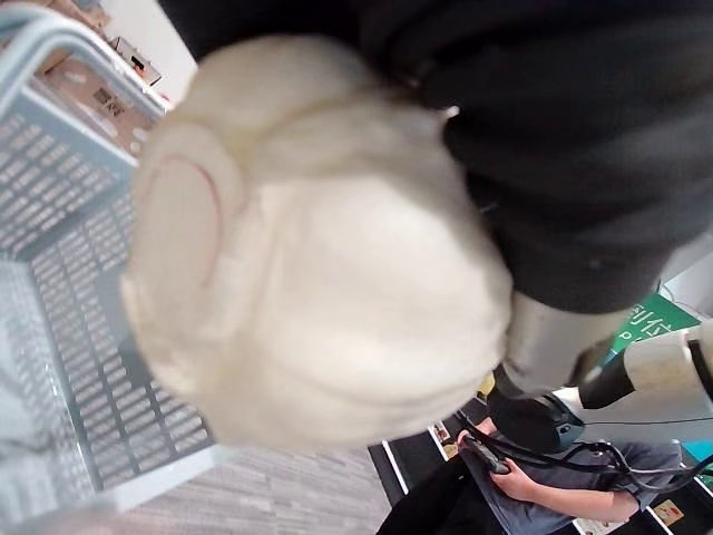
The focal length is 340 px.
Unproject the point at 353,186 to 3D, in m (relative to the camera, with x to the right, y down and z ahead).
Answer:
(-0.002, -0.017, 0.063)

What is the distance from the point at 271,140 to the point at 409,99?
28mm

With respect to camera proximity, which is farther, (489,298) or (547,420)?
(547,420)

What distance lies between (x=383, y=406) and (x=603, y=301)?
0.05m

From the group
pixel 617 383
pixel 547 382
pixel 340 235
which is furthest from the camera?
pixel 617 383

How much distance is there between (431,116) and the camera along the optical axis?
0.07 metres

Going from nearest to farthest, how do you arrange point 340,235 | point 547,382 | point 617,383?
point 340,235 → point 547,382 → point 617,383

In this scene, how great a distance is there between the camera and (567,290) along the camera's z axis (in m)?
0.07

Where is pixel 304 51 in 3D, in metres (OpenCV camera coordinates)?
(-0.012, -0.043, 0.064)

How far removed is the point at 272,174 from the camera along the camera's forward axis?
6.5cm

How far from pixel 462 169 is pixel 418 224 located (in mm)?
16

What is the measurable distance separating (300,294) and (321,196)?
2.0 cm

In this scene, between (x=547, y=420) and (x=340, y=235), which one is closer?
(x=340, y=235)

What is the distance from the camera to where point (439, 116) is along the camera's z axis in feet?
0.22

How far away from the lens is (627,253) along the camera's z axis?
0.200 ft

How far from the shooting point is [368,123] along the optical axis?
6.4cm

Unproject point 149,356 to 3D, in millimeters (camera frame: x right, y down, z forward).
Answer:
(-53, 19, 84)

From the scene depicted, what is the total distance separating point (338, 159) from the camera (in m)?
0.06

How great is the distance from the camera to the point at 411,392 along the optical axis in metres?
0.07

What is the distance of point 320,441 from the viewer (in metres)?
0.07

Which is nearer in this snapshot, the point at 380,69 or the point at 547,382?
the point at 380,69
